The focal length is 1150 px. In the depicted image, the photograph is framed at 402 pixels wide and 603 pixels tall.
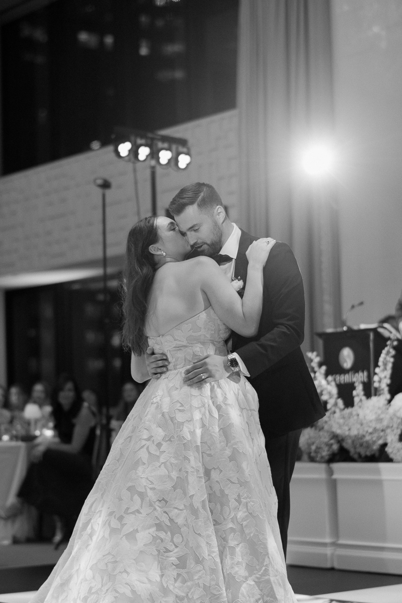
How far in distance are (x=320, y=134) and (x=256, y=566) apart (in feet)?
19.0

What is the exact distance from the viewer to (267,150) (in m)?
9.02

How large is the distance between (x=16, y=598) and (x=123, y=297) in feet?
6.64

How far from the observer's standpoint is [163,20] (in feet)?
37.2

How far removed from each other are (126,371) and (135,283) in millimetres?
8512

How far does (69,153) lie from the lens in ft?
40.6

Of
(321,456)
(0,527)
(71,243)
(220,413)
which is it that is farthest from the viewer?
(71,243)

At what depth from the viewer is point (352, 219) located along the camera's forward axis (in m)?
8.43

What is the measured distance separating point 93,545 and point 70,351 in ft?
31.3

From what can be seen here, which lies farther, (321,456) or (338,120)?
(338,120)

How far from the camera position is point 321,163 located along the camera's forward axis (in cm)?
851

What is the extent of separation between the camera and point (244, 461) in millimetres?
3328

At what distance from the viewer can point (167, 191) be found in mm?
10490

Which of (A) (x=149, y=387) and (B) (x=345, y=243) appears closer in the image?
(A) (x=149, y=387)

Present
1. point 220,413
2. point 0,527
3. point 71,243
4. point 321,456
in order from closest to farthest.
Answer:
point 220,413 → point 321,456 → point 0,527 → point 71,243

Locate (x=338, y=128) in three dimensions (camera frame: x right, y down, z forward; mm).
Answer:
(1017, -1276, 8536)

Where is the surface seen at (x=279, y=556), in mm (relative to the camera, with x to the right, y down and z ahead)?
(228, 737, 3295)

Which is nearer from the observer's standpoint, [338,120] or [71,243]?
[338,120]

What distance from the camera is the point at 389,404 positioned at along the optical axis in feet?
19.6

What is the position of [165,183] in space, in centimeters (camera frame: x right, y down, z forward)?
(-32, -108, 1051)

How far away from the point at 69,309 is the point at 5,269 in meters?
0.83

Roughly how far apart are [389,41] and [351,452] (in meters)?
3.61

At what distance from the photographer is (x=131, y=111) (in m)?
11.6
